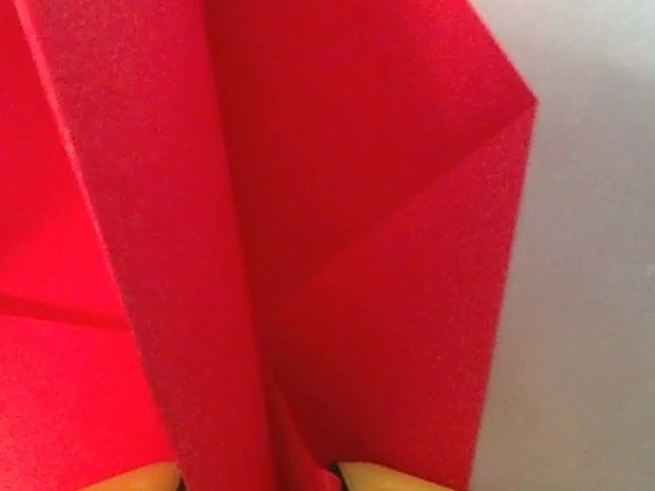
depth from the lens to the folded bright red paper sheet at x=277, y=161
About 8.2 cm

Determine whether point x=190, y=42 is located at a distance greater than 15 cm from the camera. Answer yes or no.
No

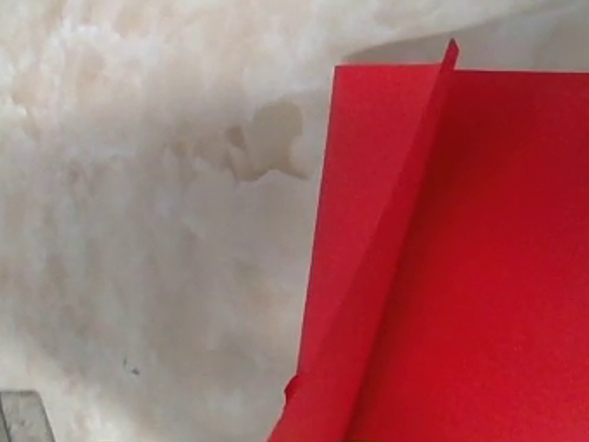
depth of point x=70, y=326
About 35.0 cm

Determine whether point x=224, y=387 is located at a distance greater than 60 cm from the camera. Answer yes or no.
No

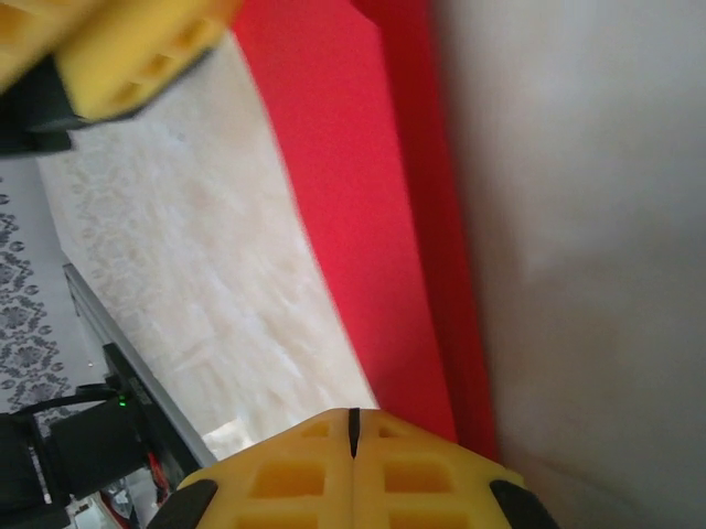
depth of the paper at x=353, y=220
About 8.3 cm

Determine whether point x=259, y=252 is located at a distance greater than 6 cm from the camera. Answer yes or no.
Yes

